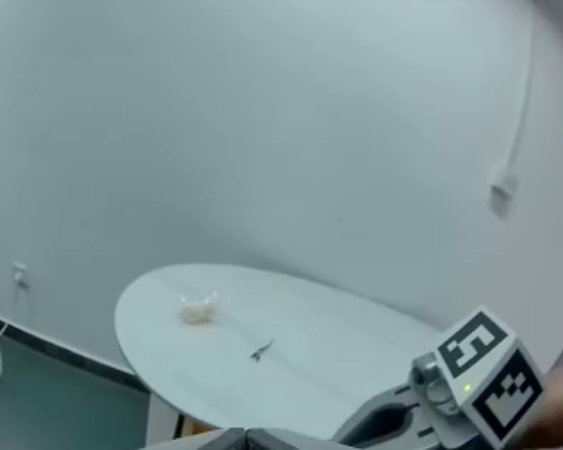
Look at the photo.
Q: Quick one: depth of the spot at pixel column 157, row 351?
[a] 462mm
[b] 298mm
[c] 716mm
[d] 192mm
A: [b] 298mm
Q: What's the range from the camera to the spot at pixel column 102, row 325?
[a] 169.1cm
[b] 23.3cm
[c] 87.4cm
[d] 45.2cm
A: [c] 87.4cm
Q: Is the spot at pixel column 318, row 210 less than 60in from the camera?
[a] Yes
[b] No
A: [a] Yes
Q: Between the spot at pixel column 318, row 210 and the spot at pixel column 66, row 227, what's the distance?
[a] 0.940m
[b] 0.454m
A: [a] 0.940m
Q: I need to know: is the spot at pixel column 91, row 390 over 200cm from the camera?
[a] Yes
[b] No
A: [b] No
